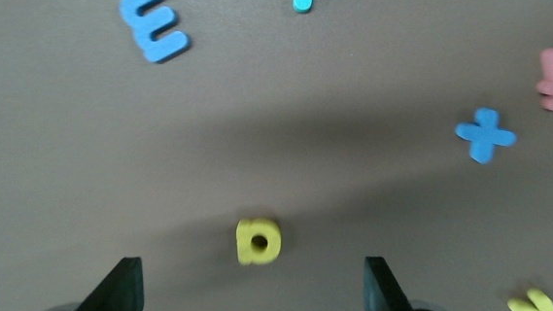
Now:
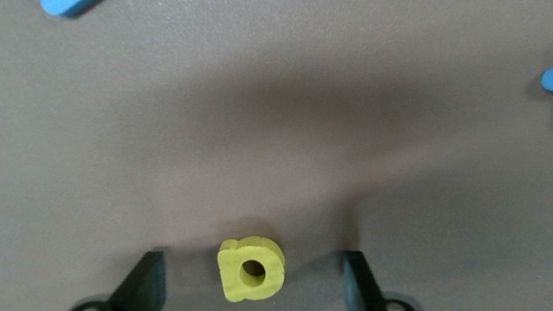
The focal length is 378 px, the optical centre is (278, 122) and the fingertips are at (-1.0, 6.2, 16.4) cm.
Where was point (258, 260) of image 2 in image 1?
[264, 235]
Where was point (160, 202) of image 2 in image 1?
[199, 190]
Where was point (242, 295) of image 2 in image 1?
[250, 260]
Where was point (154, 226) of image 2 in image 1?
[192, 207]
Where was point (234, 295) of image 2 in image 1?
[244, 260]
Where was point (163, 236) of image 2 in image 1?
[198, 214]
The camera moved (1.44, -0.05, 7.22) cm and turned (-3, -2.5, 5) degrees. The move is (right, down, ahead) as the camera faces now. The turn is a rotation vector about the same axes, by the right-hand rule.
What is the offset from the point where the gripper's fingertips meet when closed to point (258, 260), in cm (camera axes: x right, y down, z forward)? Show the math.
Match in image 1: (264, 235)
Lens distortion: small
Corrected for the turn = (264, 235) rotated by (3, 2.5, -5) degrees = (289, 214)
Shift in y = 214 - 260 = -46 px
Pixels from centre = 214 - 122 = 92 px
Depth = (focal length × move down - pixels from centre × move ahead) / shift = (378 × (-0.05) - 92 × 7.22) / (-46) = (-18.9 - 664.24) / (-46) = -683.14 / (-46) = 14.9 cm
Right of the camera = (x - centre x) × depth / focal length = (258 - 278) × 14.9 / 378 = -0.8 cm
Down from the camera = (y - centre y) × depth / focal length = (260 - 122) × 14.9 / 378 = 5.4 cm
From the fingertips = (right, down, depth) - fingertips = (-0.8, 5.4, 14.9) - (-1.0, 6.2, 16.4) = (0.2, -0.8, -1.5) cm
Is that point where the fingertips would close? yes
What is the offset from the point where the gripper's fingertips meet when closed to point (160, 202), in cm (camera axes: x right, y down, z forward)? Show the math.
Match in image 1: (199, 190)
Lens distortion: small
Corrected for the turn = (199, 190) rotated by (3, 2.5, -5) degrees = (222, 175)
Shift in x = 222 - 160 = 62 px
Pixels from centre = 222 - 278 = -56 px
Depth = (focal length × move right - pixels from centre × move ahead) / shift = (378 × 1.44 - (-56) × 7.22) / 62 = (544.32 - (-404.32)) / 62 = 948.64 / 62 = 15.3 cm
Right of the camera = (x - centre x) × depth / focal length = (160 - 278) × 15.3 / 378 = -4.8 cm
Down from the camera = (y - centre y) × depth / focal length = (202 - 122) × 15.3 / 378 = 3.2 cm
From the fingertips = (right, down, depth) - fingertips = (-4.8, 3.2, 15.3) - (-1.0, 6.2, 16.4) = (-3.8, -3.0, -1.1) cm
Is that point where the fingertips would close? no
